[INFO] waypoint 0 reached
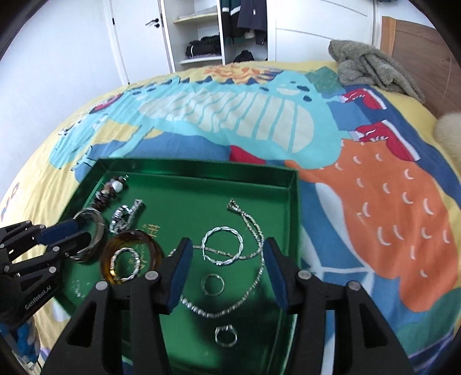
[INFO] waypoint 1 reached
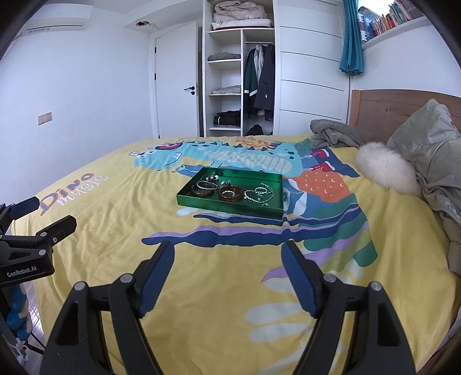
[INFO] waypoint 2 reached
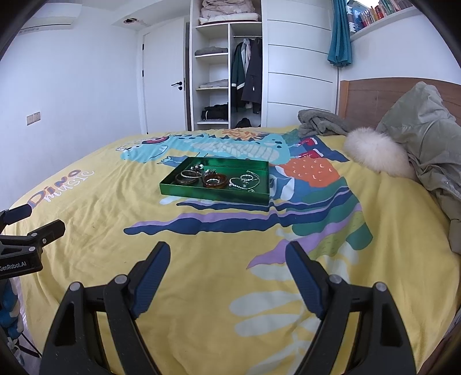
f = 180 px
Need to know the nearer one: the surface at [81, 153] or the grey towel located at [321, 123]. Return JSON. {"result": "grey towel located at [321, 123]"}
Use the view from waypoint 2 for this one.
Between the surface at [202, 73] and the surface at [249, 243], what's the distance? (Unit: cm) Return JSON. {"result_cm": 200.5}
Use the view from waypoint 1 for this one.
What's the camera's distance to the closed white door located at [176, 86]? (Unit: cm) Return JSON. {"result_cm": 202.0}
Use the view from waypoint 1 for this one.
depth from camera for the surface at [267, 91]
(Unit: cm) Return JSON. {"result_cm": 145.0}
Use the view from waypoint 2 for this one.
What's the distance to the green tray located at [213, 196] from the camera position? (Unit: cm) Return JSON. {"result_cm": 45.6}
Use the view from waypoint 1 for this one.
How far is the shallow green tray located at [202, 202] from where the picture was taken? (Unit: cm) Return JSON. {"result_cm": 48.4}
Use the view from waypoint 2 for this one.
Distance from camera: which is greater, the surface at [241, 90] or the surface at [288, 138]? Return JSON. {"result": "surface at [241, 90]"}
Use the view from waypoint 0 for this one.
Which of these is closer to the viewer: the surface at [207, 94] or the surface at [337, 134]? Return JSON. {"result": "surface at [337, 134]"}
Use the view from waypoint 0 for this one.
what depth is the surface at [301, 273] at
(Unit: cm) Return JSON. {"result_cm": 7.6}
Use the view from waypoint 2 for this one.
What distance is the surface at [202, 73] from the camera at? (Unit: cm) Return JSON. {"result_cm": 165.9}
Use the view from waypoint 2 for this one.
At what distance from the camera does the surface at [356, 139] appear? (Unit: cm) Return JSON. {"result_cm": 44.8}
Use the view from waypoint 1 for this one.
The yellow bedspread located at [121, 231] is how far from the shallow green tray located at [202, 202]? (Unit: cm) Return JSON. {"result_cm": 24.1}
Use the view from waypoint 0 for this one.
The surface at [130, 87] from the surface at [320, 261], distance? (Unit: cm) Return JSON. {"result_cm": 96.2}
